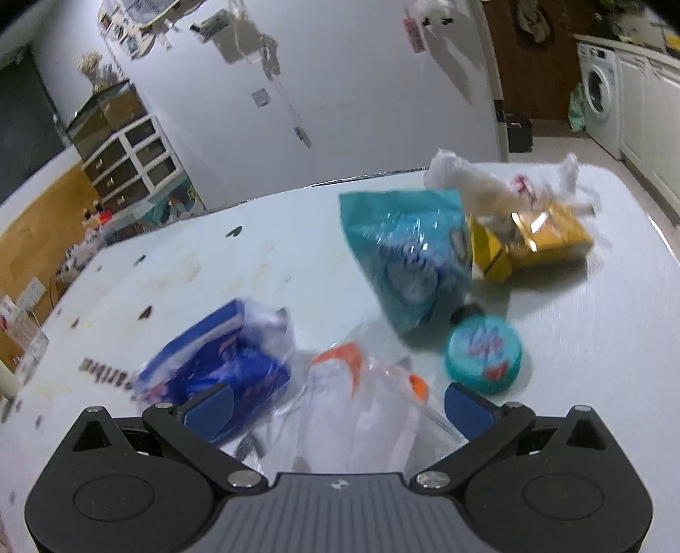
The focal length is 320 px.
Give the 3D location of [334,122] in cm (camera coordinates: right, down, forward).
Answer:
(-1.7, -47.0, 89.5)

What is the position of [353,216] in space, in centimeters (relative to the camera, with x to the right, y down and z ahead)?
(0.8, -3.5, 18.6)

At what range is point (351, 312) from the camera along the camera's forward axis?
0.25 m

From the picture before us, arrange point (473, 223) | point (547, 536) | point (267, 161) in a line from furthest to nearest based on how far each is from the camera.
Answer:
point (267, 161), point (473, 223), point (547, 536)

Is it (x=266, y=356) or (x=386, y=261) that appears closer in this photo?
(x=386, y=261)

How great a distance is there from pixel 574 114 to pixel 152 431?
3134mm

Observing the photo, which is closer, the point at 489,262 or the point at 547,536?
the point at 547,536

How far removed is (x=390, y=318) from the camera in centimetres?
20.3

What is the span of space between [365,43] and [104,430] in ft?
3.06

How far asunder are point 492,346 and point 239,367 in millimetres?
169

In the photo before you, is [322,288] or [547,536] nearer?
[547,536]

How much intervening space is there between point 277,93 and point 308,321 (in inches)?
34.29

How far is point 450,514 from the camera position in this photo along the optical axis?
0.145 ft

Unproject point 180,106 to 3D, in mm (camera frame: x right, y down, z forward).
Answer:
(-574, -640, 950)

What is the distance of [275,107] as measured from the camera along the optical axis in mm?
901

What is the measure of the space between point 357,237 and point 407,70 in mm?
779

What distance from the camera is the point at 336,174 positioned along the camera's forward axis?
1029 mm

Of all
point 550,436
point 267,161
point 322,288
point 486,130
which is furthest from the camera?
point 267,161

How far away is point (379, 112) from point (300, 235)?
0.65m

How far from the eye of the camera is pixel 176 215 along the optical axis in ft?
3.73

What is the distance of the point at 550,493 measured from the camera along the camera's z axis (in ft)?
0.14

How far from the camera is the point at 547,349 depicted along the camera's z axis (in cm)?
17.0

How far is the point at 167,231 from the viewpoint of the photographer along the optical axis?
593 mm
